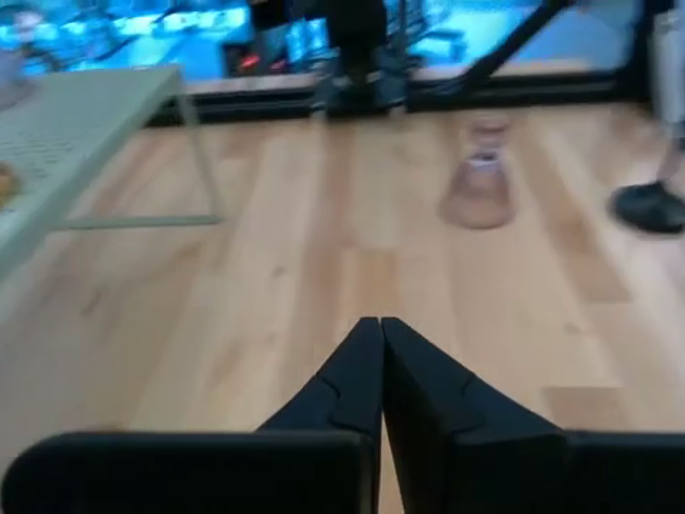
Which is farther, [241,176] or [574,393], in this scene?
[241,176]

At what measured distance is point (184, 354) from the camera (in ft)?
1.135

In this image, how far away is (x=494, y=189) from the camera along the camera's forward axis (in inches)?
17.06

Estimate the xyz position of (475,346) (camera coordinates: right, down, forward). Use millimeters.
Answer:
(96, 64, 333)

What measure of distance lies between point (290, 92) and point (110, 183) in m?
0.293

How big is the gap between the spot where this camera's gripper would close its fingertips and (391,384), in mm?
25

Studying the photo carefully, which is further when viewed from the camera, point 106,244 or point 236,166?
point 236,166

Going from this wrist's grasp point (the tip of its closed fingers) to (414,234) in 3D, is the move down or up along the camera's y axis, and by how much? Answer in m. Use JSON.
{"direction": "up", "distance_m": 0.041}

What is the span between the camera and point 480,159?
0.424 metres

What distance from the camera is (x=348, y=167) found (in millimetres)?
548

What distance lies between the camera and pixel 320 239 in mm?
444

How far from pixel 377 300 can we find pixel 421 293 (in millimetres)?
37

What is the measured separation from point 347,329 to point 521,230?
7.72 inches

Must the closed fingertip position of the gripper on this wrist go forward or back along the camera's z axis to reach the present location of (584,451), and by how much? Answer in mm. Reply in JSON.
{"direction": "back", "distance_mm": 75}

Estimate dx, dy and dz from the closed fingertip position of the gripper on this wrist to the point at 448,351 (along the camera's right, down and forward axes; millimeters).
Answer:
(66, 48, 221)

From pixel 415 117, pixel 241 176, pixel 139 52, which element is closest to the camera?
pixel 241 176

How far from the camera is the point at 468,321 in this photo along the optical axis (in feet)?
1.148

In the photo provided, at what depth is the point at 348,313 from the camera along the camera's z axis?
366 millimetres

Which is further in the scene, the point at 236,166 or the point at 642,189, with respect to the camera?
the point at 236,166

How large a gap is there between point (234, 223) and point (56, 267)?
17.5 centimetres

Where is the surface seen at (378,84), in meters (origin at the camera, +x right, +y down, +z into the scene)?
(0.051, -0.241, 0.650)

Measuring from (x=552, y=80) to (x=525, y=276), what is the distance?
41.4 cm

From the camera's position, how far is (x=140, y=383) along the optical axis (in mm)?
329

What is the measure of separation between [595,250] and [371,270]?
0.195 meters

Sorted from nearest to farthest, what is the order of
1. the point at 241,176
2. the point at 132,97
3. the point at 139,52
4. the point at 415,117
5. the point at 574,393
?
1. the point at 574,393
2. the point at 132,97
3. the point at 241,176
4. the point at 415,117
5. the point at 139,52

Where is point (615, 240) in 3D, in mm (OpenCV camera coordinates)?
(242, -14, 408)

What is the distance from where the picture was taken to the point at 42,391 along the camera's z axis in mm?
329
